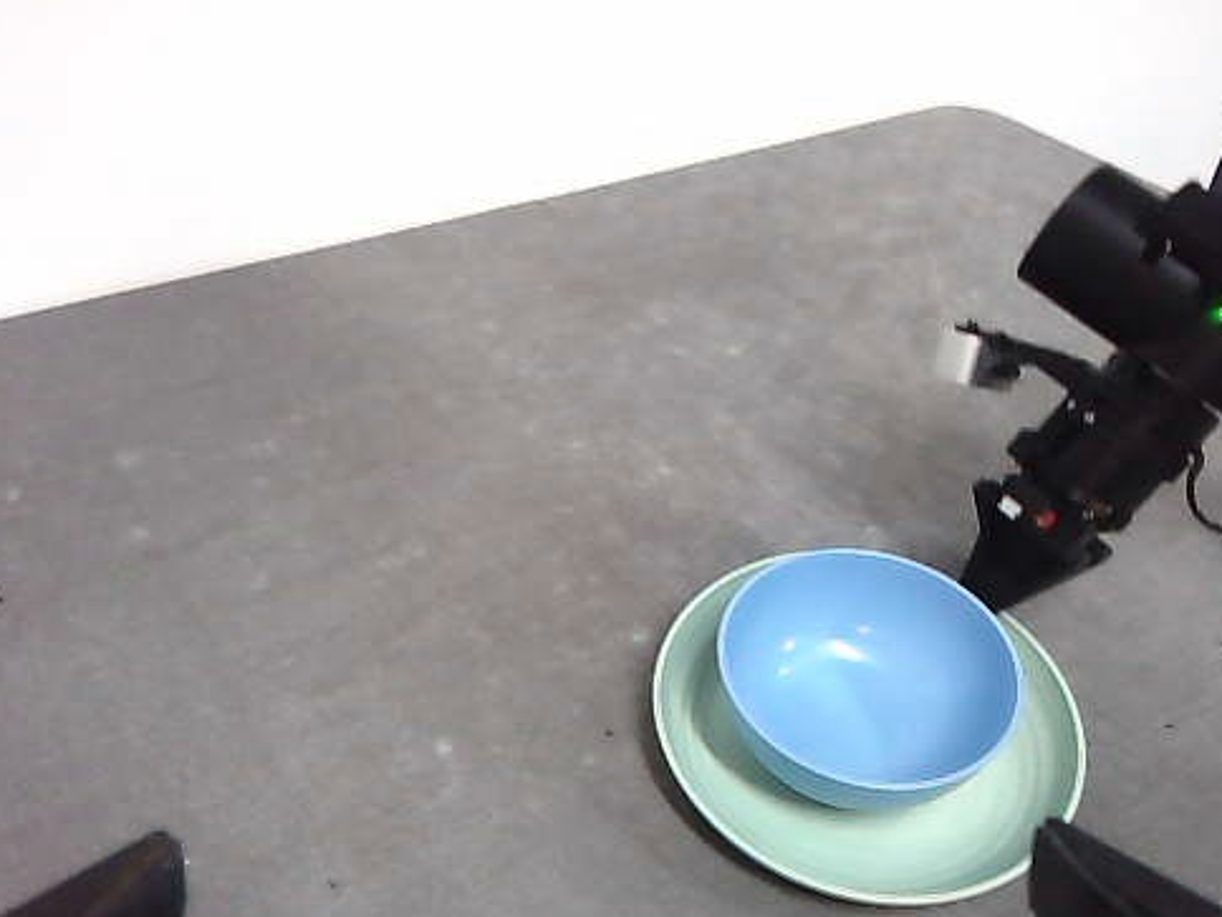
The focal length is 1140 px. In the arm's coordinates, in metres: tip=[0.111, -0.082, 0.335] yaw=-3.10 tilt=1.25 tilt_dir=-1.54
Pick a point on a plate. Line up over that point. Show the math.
Plate: at (897, 847)
Spot straight below the gripper: below the image
Error right in the image ≈ 0.136 m
Error up in the image ≈ 0.244 m
Image right, in the arm's axes = (cos(yaw), sin(yaw)) = (cos(-3.10), sin(-3.10)) = (-0.999, -0.042)
Image up, in the arm's axes = (-sin(yaw), cos(yaw)) = (0.042, -0.999)
Move = error right × image right + error up × image up = 0.136 × (-0.999, -0.042) + 0.244 × (0.042, -0.999) = (-0.126, -0.249) m
New position = tip + move = (0.111, -0.082) + (-0.126, -0.249) = (-0.015, -0.331) m
Distance to move = √((-0.126)² + (-0.249)²) = 0.279 m
Already lined up (within 0.02 m)? 0.279 ≥ 0.02, so no
